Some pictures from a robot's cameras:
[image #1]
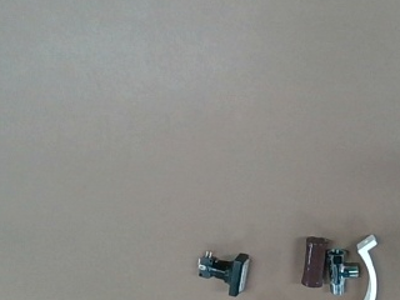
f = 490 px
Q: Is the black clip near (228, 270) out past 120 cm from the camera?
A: no
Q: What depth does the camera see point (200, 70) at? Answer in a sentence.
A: Point (200, 70) sits about 62.3 cm away.
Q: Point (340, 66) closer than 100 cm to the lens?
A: yes
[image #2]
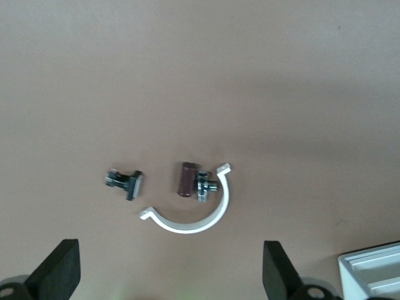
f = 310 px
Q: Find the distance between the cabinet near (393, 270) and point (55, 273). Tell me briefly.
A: 74.0 cm or so.
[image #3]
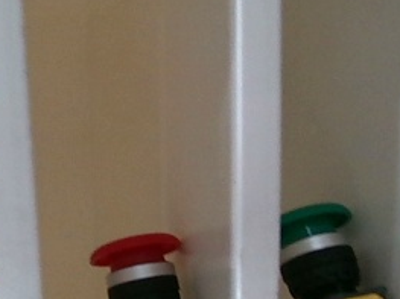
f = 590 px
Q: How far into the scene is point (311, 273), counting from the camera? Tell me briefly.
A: Somewhere near 22.9 cm.
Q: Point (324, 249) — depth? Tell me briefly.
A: 23.0 cm or so.
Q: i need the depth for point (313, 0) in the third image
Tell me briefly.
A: About 25.4 cm.
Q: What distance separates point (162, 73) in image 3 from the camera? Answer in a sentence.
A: Its depth is about 25.8 cm.
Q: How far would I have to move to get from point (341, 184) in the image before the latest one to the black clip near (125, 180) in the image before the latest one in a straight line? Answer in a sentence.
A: I'd say 42.2 cm.
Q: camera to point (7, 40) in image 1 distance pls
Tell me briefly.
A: About 66.3 cm from the camera.
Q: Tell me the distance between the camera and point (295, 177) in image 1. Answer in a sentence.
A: Point (295, 177) in image 1 sits about 61.6 cm away.
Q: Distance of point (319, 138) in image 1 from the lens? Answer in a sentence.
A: That's 60.5 cm.
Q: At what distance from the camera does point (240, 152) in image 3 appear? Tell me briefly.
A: Looks like 16.1 cm.
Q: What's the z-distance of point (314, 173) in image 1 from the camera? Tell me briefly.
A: Estimated at 61.1 cm.
